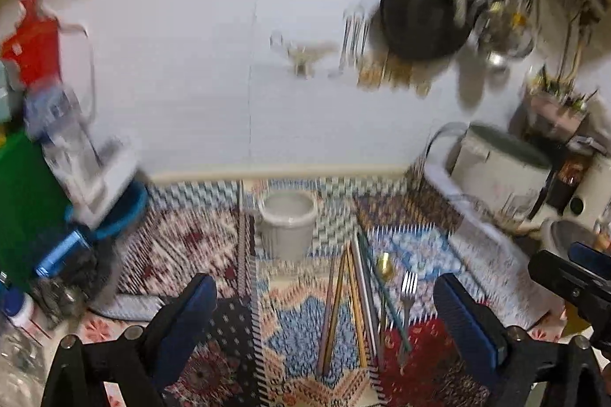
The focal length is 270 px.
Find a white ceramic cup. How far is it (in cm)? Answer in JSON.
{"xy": [287, 223], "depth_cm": 37.9}
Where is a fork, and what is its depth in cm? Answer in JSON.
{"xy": [408, 291], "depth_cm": 41.0}
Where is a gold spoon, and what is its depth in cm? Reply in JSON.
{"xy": [385, 267], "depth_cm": 44.7}
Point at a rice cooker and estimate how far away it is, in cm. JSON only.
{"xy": [501, 177], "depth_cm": 49.6}
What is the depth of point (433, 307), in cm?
38.4
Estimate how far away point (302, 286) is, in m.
0.40
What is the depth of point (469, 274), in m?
0.45
